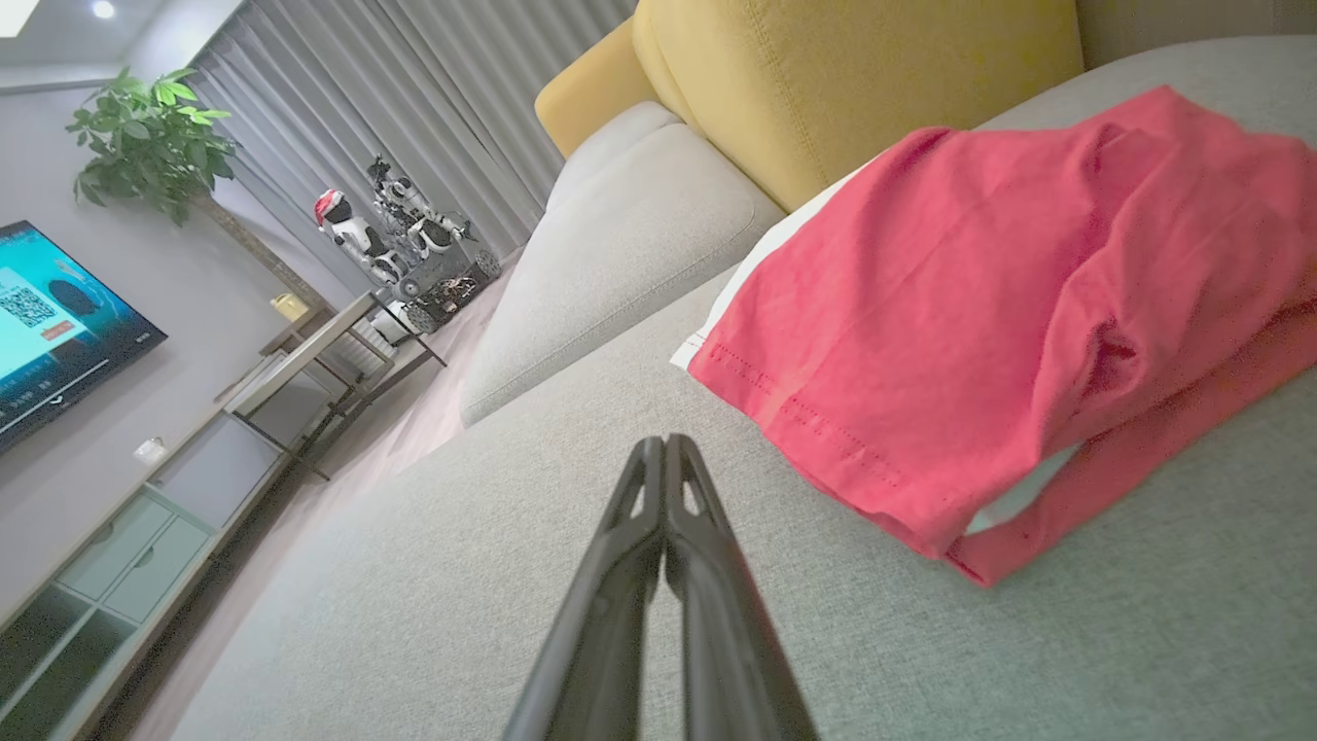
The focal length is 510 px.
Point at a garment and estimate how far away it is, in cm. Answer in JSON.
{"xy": [989, 308], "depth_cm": 16.7}
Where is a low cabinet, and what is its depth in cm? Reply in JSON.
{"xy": [125, 536], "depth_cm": 174.1}
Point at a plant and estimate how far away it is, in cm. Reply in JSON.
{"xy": [153, 134], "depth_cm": 255.8}
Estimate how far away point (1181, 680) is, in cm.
12.9
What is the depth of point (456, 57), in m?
3.173
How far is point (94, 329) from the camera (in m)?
2.132
